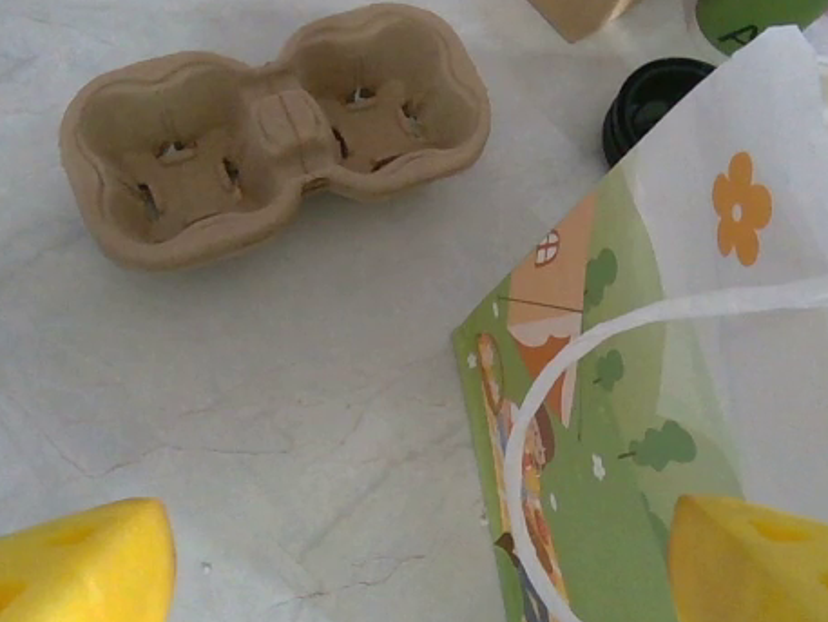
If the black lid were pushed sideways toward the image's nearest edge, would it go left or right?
Right
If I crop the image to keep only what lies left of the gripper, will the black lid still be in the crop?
No
